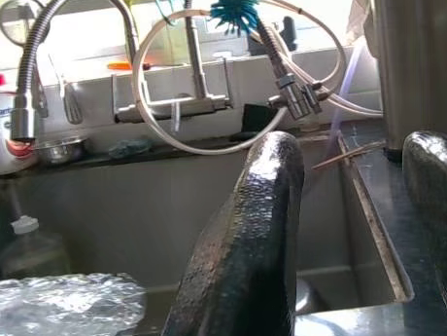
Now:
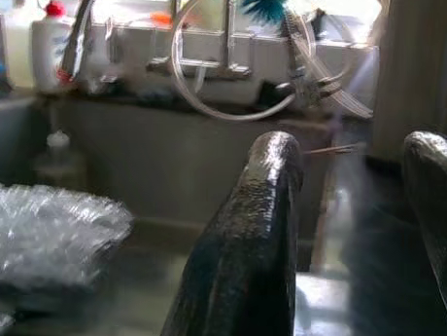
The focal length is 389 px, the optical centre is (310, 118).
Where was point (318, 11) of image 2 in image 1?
[286, 19]
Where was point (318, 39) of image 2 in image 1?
[293, 48]
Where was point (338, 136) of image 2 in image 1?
[344, 142]
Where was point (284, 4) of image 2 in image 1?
[256, 7]
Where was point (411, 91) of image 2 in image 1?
[424, 65]
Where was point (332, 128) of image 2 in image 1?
[334, 136]
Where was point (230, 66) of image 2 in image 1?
[207, 95]
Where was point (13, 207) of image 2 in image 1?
out of view
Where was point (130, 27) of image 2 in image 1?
[86, 81]
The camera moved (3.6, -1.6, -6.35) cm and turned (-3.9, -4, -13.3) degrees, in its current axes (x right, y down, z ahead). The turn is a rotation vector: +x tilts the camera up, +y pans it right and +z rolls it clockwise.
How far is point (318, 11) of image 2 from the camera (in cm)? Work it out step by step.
Match in image 1: (286, 19)
Lens distortion: small
With the camera's turn undone = (286, 19) rotated by (3.9, 4, 13.3) degrees = (340, -9)
Parallax in x = 340 - 318 = 22 px
Pixels from centre = 340 - 310 = 30 px
Depth = (focal length * move right - pixels from centre * move ahead) / parallax = (389 * 3.6 - 30 * (-6.35)) / 22 = (1400.4 - (-190.5)) / 22 = 1590.9 / 22 = 72.3 cm
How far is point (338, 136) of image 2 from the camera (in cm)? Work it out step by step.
Match in image 1: (344, 142)
Lens distortion: small
With the camera's turn undone = (344, 142) rotated by (3.9, 4, 13.3) degrees = (368, 126)
Parallax in x = 368 - 338 = 30 px
Pixels from centre = 368 - 310 = 58 px
Depth = (focal length * move right - pixels from centre * move ahead) / parallax = (389 * 3.6 - 58 * (-6.35)) / 30 = (1400.4 - (-368.3)) / 30 = 1768.7 / 30 = 59.0 cm
